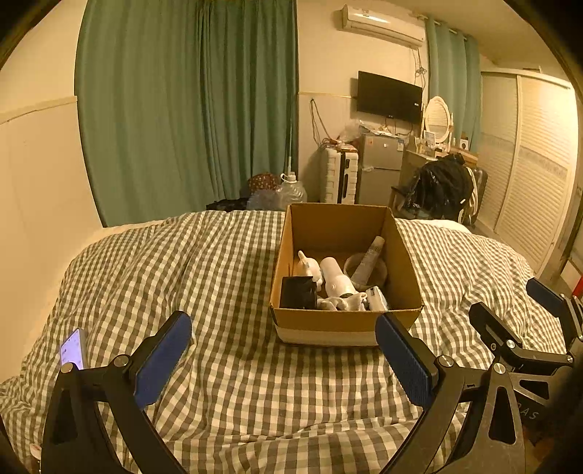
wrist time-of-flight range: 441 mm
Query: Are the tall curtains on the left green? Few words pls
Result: Yes, they're green.
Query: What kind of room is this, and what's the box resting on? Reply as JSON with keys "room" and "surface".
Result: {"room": "bedroom", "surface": "bed with a checked cover"}
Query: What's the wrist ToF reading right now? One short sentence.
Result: The wrist time-of-flight sensor reads 441 mm.
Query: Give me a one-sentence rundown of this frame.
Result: Black gripper arms reach in from the lower edges toward an open box of assorted items, with curtains, a wall-mounted screen and an air conditioner in the room behind.
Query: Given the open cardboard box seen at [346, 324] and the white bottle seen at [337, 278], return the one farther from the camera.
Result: white bottle
